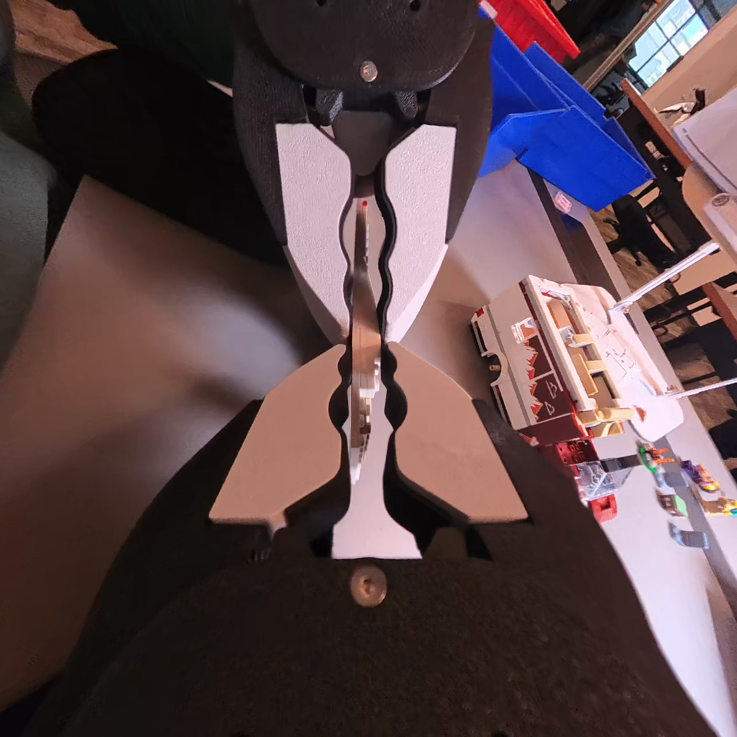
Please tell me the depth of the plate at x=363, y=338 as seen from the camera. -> 13.8 cm
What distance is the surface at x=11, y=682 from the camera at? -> 10.0 cm
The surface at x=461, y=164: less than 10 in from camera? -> yep
